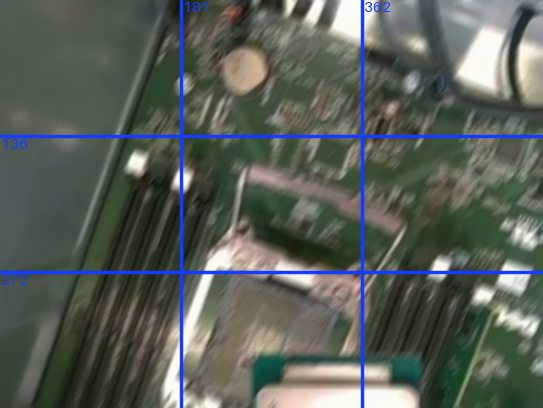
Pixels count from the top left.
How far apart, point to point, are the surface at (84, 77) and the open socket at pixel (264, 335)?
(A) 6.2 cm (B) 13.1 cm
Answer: B
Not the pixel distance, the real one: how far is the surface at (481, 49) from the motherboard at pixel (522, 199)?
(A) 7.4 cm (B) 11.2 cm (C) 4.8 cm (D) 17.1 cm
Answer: A
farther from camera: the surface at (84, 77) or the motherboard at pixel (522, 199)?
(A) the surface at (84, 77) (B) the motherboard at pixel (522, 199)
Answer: B
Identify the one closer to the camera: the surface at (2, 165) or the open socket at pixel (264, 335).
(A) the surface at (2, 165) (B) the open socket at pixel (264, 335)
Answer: A
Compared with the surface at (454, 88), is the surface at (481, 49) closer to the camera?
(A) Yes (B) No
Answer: B
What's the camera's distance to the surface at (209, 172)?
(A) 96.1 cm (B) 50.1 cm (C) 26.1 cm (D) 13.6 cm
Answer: C
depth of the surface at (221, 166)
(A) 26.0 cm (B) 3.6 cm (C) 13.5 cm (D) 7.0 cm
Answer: A
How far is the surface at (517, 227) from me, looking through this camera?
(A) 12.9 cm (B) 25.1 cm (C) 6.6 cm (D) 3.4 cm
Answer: B
